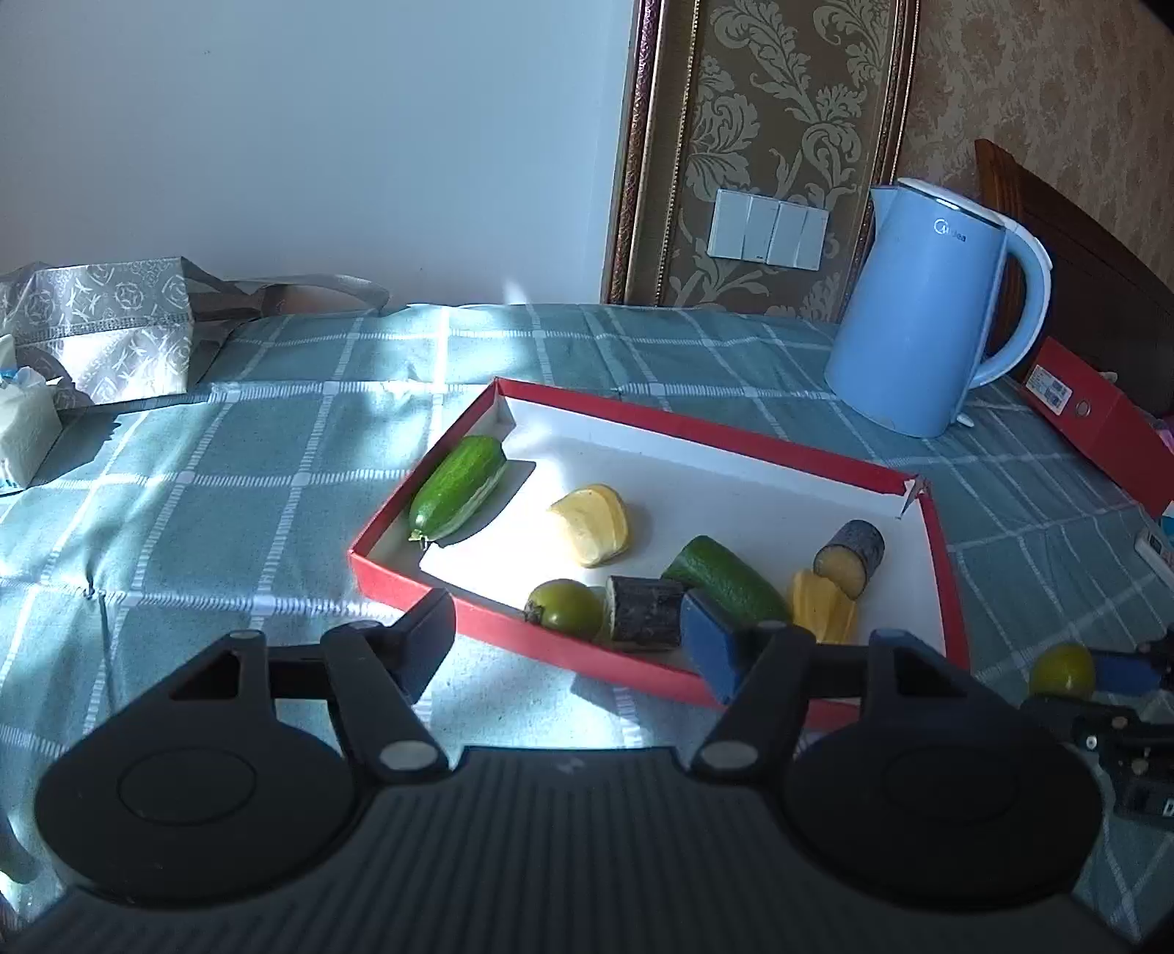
(1) Does nudging the cucumber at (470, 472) toward the left edge of the picture mean closing in on the blue kettle sideways?
Solution: no
(2) Scanning this image left to right, as in English, would you reach the blue kettle before or after the centre?
Solution: after
(3) Pushed sideways the short way to the frame's border, which border does the grey patterned bag at (128, 329) hit, right or left?
Solution: left
